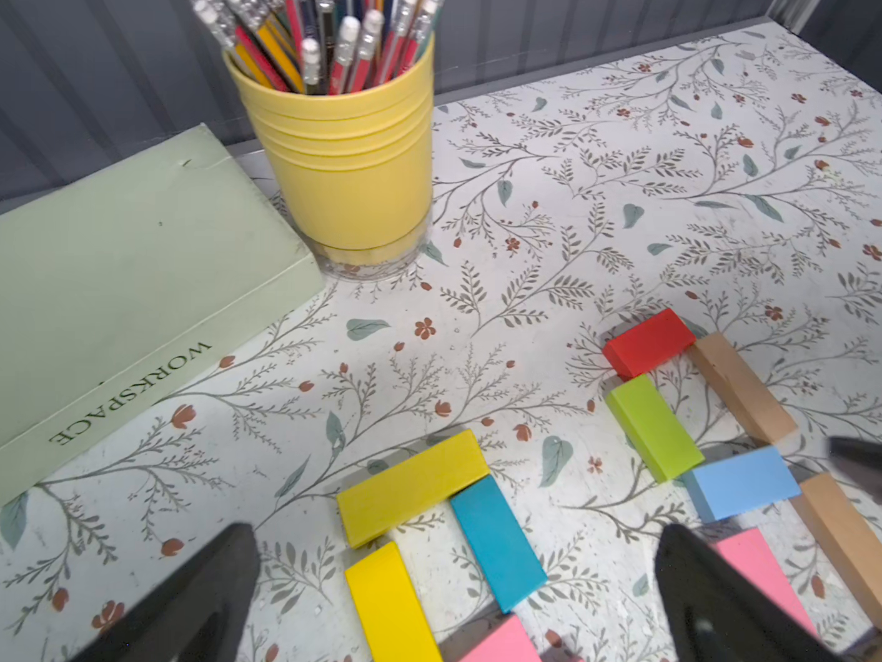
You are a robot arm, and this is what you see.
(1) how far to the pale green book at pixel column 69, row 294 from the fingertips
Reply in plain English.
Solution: My estimate: 12.6 inches.
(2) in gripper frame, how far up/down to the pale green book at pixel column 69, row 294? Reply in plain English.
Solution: Go 1.3 inches down.
